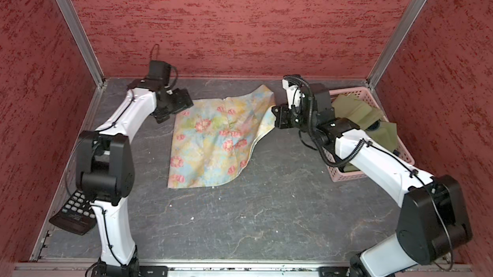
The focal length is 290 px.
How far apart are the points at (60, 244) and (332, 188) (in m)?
0.834
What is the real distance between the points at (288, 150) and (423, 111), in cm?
47.2
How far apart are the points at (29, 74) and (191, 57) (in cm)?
57.2
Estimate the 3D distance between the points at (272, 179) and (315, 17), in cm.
59.7
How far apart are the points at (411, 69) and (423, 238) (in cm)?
77.3
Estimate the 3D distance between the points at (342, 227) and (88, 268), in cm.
72.5
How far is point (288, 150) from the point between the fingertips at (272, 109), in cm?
21.5
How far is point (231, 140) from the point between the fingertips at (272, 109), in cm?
22.1
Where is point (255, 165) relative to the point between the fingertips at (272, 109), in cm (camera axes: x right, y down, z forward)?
-4.4, 19.4, 10.1
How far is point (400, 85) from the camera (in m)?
1.108
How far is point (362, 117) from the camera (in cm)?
92.5
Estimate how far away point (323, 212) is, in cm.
88.1
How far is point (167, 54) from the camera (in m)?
1.173
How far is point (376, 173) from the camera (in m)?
0.534
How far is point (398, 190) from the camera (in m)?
0.496
